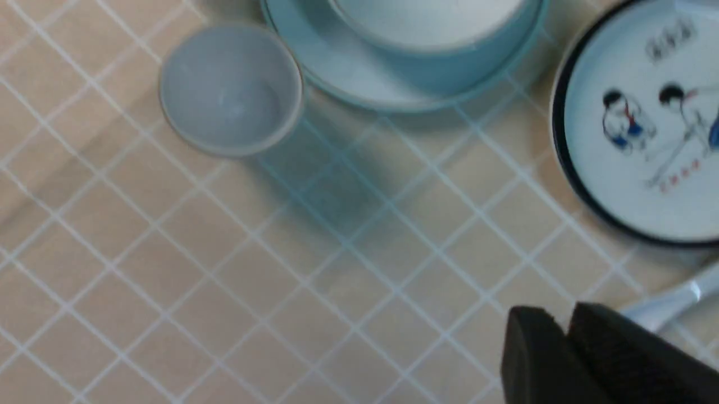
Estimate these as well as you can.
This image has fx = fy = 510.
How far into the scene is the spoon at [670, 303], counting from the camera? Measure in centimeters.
Approximately 35.4 cm
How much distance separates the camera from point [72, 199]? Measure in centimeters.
Approximately 32.4 cm
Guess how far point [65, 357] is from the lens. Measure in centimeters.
Approximately 32.9 cm
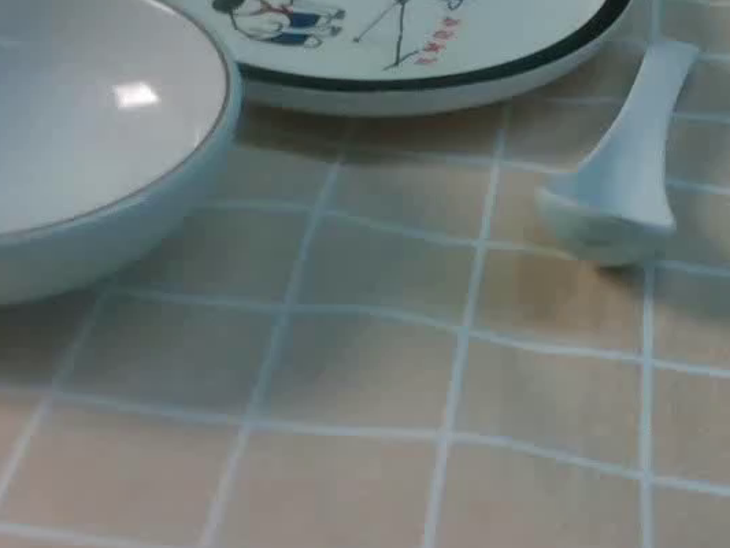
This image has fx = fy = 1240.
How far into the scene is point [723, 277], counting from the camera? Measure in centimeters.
Approximately 34.5 cm
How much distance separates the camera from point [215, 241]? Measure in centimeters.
Approximately 35.5 cm
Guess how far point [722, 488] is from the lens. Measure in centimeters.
Approximately 28.7 cm
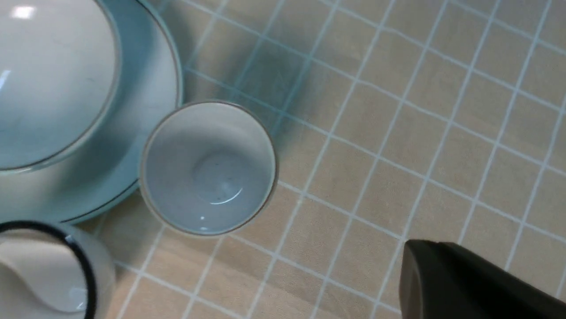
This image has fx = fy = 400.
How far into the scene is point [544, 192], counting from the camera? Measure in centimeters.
Approximately 30.1 cm
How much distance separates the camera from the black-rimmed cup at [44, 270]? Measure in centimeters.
Approximately 23.3 cm
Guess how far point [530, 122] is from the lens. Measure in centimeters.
Approximately 30.9 cm
